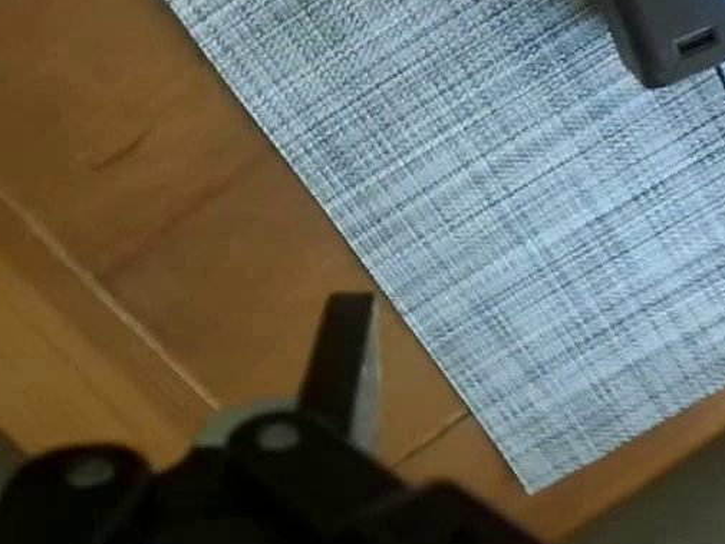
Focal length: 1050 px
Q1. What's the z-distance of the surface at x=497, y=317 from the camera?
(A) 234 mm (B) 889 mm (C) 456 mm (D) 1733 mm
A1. (C) 456 mm

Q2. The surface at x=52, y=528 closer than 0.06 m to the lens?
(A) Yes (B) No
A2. (B) No

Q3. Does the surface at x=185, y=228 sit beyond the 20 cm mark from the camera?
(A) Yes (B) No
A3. (A) Yes

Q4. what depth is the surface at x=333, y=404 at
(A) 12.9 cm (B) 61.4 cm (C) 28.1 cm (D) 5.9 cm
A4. (A) 12.9 cm

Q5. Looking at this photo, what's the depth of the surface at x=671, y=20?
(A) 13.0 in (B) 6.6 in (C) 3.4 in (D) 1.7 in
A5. (A) 13.0 in

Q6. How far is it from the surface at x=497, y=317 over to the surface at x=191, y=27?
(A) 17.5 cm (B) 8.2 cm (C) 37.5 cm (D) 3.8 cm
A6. (A) 17.5 cm

